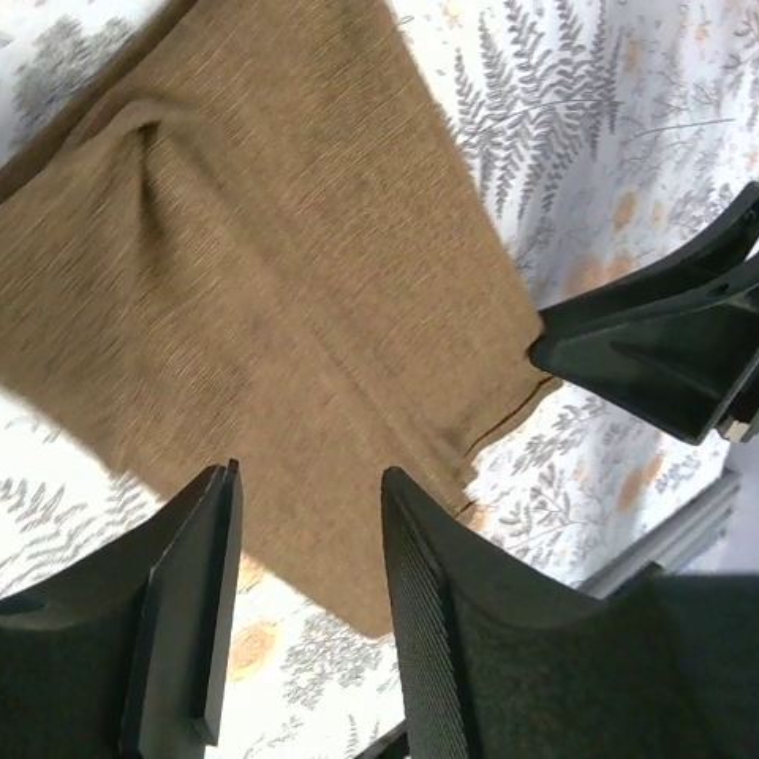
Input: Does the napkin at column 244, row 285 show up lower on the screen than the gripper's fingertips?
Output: no
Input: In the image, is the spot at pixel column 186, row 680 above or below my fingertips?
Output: below
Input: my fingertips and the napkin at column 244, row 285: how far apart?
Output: 2.9 inches
